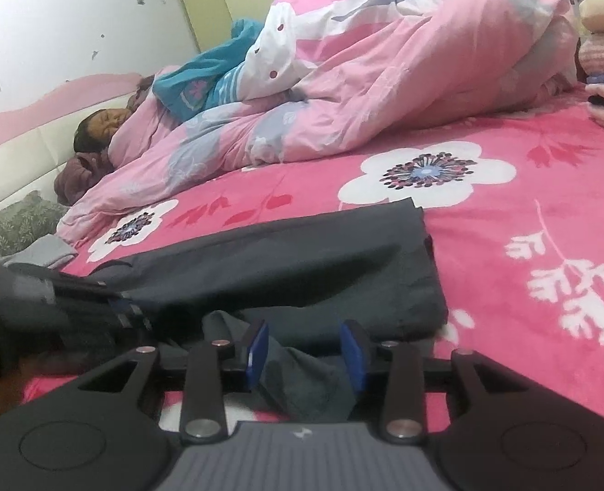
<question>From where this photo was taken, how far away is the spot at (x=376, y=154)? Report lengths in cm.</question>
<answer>About 56.9 centimeters</answer>
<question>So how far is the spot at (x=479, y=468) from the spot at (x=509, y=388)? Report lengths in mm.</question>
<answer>About 32 millimeters</answer>
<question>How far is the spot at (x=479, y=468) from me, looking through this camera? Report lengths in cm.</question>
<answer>About 4.2 centimeters</answer>
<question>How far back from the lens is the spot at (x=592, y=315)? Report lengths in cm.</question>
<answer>About 14.8 centimeters</answer>
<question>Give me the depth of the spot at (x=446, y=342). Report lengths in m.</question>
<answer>About 0.183 meters</answer>
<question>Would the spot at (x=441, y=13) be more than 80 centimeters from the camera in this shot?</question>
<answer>No</answer>
